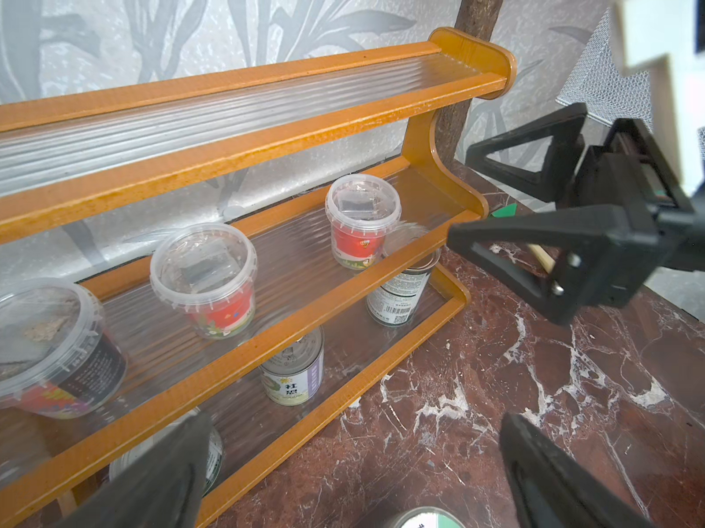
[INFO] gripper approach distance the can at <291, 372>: 15 centimetres
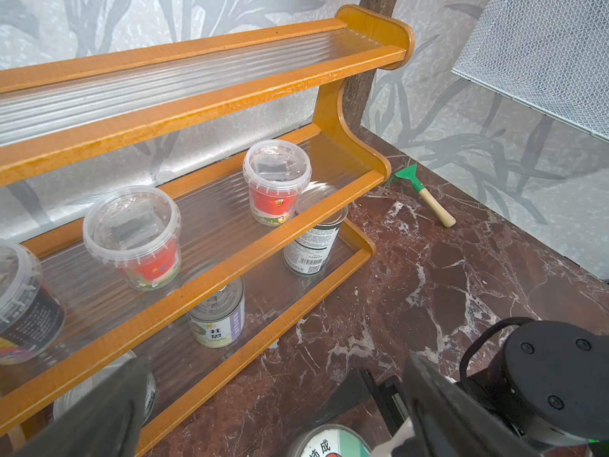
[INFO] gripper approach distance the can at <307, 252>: 25 centimetres
